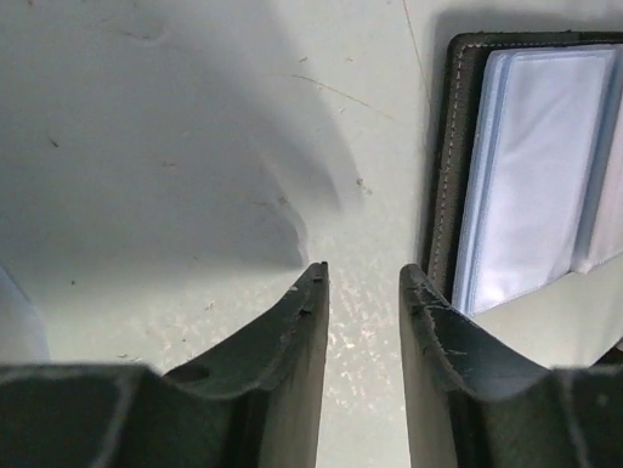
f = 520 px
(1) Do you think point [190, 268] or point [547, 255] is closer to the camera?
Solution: The nearer one is point [190, 268].
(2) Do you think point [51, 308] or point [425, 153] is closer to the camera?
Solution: The nearer one is point [51, 308].
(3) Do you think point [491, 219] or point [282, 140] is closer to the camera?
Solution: The nearer one is point [282, 140].
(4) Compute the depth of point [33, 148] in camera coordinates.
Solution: Depth: 0.111 m.
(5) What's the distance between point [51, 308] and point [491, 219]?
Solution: 0.132 m
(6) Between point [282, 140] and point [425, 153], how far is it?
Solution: It comes to 0.050 m.
